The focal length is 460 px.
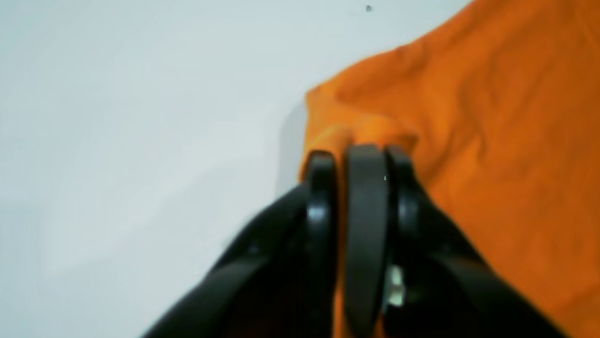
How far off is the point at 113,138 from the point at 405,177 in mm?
110

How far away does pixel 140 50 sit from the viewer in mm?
179

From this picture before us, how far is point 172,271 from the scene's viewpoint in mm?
159

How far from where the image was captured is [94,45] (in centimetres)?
17.4

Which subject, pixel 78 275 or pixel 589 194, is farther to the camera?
pixel 589 194

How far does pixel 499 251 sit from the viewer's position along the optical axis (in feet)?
0.645

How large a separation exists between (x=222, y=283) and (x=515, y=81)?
0.210 metres

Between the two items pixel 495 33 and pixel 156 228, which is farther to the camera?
pixel 495 33

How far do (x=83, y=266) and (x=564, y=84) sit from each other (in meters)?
0.248

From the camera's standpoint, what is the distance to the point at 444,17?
0.230 m

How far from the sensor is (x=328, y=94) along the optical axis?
7.50 inches

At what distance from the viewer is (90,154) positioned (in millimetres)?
163

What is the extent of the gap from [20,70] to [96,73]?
0.073ft

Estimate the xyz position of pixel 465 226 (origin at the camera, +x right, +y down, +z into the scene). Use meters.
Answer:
(0.073, 0.026, 0.195)

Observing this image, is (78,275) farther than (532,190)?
No

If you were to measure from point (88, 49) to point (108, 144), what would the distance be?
3.5cm

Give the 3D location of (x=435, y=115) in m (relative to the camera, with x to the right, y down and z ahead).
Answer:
(0.063, -0.025, 0.208)

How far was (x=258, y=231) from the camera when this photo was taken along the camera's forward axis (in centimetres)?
9.2

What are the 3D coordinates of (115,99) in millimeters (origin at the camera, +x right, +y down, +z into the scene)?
(-63, -24, 171)

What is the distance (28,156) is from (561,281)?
22.2cm

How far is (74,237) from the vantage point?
0.506ft
